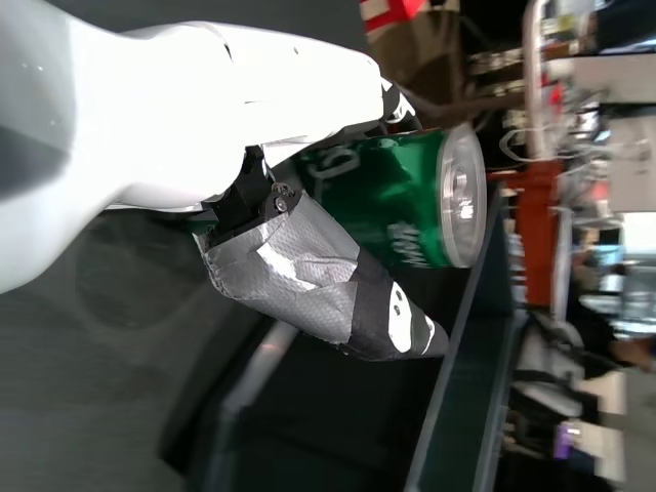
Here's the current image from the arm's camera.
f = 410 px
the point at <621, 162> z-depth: 1469 mm
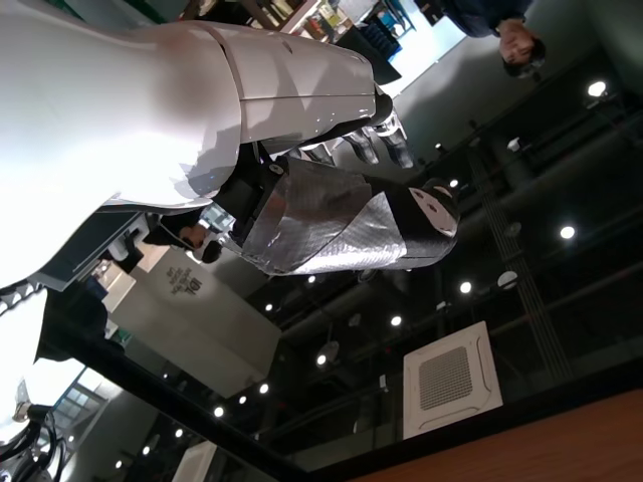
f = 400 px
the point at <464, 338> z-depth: 3645 mm
